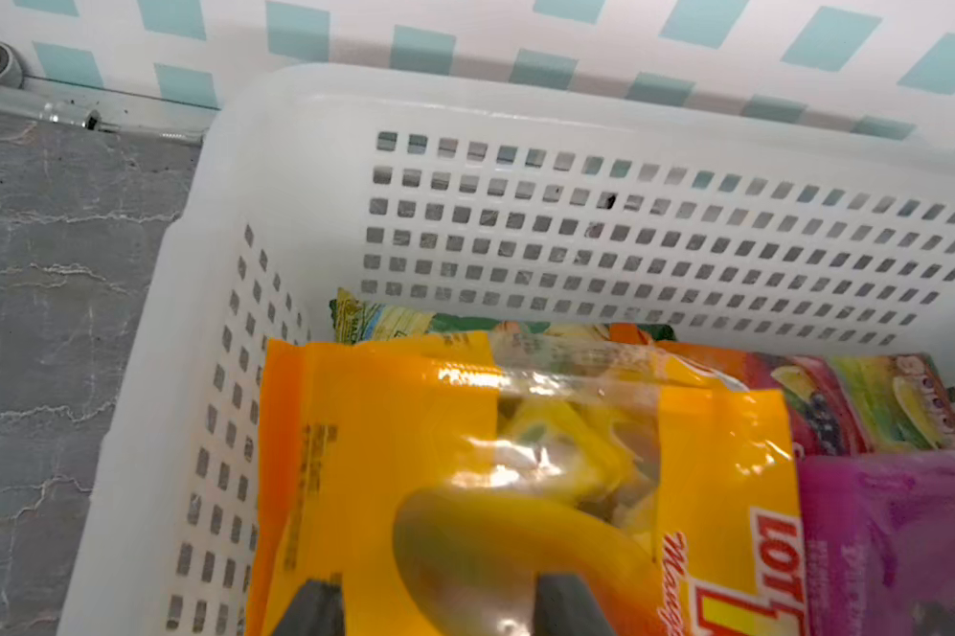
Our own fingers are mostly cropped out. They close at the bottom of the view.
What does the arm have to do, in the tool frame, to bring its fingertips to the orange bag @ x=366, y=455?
left 1.7 centimetres, down 3.5 centimetres and forward 6.9 centimetres

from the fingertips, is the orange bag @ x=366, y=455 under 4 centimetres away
nope

